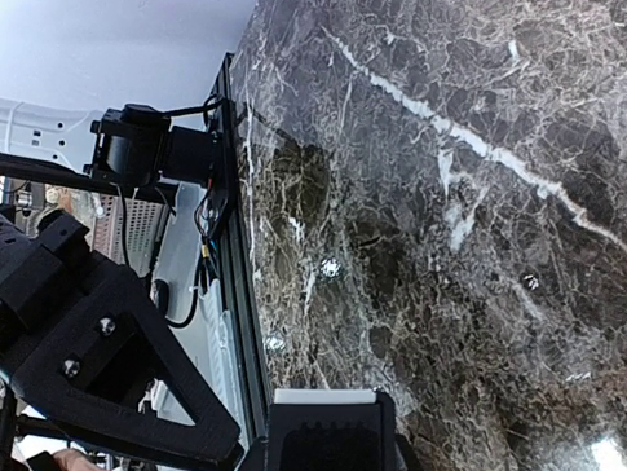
pixel x=32, y=115 depth from viewpoint: 38.0 centimeters
pixel x=66, y=368 depth value: 13.5 centimeters
sensor-to-pixel x=246, y=438 distance: 32.3 centimeters
